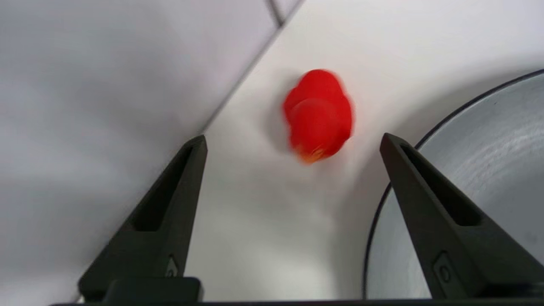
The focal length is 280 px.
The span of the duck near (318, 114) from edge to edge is 0.041 metres.
